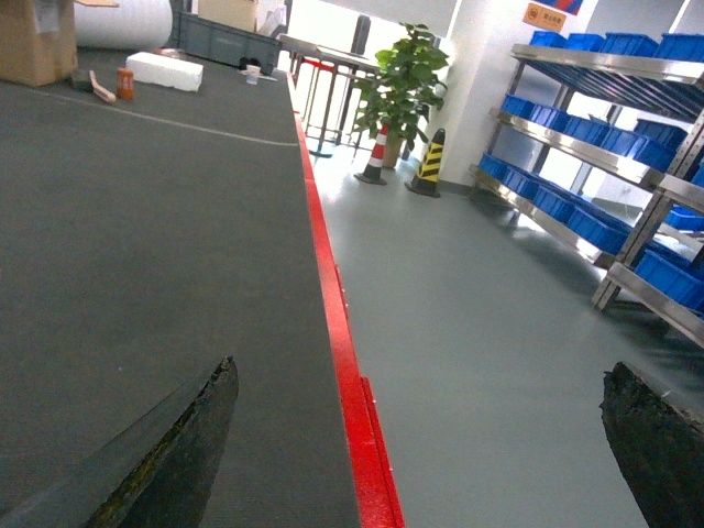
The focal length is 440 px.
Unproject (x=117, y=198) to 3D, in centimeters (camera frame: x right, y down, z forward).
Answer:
(-41.1, -12.8, 74.3)

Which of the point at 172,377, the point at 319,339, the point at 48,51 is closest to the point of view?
the point at 172,377

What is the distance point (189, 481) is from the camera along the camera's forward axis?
0.08m

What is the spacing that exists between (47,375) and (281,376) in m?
0.21

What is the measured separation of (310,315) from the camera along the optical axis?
590mm

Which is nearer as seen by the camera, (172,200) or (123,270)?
(123,270)

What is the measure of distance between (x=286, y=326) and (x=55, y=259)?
0.30 m

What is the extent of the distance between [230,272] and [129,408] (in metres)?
0.28

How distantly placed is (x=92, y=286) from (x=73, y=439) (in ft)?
0.76

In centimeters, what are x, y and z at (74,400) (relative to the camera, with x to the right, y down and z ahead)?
(-24.7, 11.0, 37.9)

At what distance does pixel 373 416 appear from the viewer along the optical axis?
1.443ft

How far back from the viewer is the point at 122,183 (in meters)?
0.80

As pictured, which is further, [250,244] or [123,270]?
[250,244]

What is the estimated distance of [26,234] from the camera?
58.4cm

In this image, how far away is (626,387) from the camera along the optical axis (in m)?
0.09

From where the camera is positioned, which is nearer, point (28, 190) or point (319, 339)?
point (319, 339)

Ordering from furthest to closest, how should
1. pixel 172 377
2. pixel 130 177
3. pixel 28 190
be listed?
pixel 130 177 → pixel 28 190 → pixel 172 377

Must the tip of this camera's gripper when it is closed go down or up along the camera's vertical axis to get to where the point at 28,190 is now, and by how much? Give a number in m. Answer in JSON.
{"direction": "up", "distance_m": 0.155}

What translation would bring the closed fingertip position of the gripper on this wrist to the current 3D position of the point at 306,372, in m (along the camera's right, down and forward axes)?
(-0.068, 0.086, 0.385)

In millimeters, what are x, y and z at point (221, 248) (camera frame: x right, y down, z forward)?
(-217, -41, 690)

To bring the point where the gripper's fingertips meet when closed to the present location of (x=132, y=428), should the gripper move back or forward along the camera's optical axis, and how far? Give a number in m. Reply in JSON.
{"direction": "back", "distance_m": 0.028}

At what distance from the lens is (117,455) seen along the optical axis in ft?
0.23

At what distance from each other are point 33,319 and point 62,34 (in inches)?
48.55

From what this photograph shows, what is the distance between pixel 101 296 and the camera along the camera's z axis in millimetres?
513

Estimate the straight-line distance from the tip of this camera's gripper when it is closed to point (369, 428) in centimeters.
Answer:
35.7

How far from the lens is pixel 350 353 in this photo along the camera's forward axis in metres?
0.54

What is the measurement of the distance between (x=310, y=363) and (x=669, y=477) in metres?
0.44
